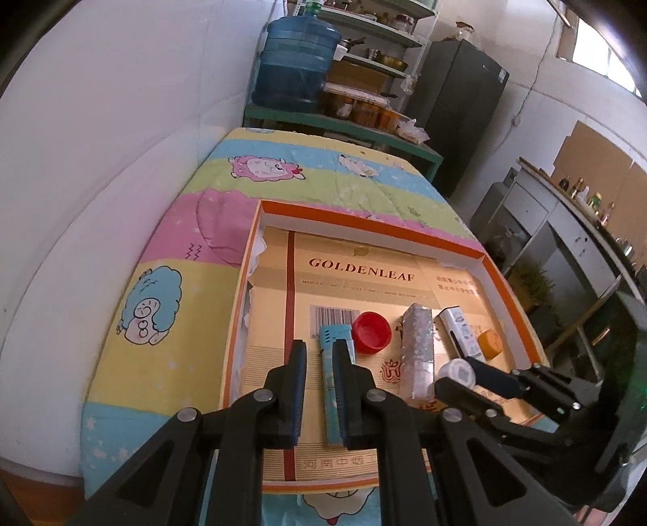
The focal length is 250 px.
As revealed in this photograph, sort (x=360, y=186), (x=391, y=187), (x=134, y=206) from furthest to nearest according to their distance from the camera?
(x=391, y=187), (x=360, y=186), (x=134, y=206)

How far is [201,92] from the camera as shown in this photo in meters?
0.26

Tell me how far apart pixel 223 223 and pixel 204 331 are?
12.7cm

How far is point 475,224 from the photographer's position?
1537mm

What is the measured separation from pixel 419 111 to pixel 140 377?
2.20 m

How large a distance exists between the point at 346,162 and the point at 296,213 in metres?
0.29

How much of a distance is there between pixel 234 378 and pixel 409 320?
0.445ft

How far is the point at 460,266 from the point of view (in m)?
0.30

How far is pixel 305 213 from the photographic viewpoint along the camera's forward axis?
0.24 m

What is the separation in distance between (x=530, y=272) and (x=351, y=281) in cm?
138.1

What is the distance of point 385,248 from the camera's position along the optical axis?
0.904ft

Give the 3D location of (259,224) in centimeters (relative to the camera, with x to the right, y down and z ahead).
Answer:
(-5.9, -5.6, 23.2)

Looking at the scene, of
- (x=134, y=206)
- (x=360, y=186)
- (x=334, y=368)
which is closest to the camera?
(x=334, y=368)

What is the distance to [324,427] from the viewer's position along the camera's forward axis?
134 mm

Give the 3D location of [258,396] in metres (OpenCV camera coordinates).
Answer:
(-0.021, 0.039, 0.078)

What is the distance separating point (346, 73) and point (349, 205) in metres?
0.82

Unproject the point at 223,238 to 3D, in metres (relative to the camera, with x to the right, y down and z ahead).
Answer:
(-0.093, -0.042, 0.224)

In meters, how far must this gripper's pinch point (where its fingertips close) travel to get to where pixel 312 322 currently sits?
0.05

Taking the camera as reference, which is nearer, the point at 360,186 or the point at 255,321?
the point at 255,321

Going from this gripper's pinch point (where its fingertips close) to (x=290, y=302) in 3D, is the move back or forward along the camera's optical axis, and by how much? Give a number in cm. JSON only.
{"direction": "forward", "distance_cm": 5.4}

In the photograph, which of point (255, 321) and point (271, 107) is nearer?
point (255, 321)

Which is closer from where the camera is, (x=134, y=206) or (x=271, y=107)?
(x=134, y=206)

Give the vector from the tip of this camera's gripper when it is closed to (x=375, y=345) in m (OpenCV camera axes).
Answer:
(0.041, 0.011, 0.044)

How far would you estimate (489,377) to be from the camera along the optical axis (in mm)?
145

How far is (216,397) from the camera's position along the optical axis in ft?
0.43

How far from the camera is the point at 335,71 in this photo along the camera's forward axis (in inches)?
27.76

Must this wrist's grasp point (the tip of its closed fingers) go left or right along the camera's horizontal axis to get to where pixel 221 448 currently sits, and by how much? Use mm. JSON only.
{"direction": "left", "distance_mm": 27}
